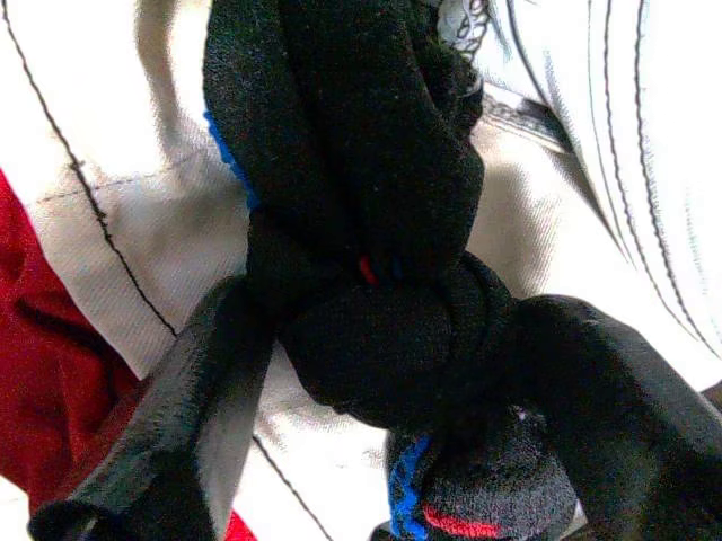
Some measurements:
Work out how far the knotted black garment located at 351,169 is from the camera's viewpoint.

about 0.073 meters

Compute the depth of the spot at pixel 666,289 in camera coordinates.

about 0.106 meters

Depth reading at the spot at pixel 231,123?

about 0.077 meters

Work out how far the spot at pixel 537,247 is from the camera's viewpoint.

about 0.108 meters

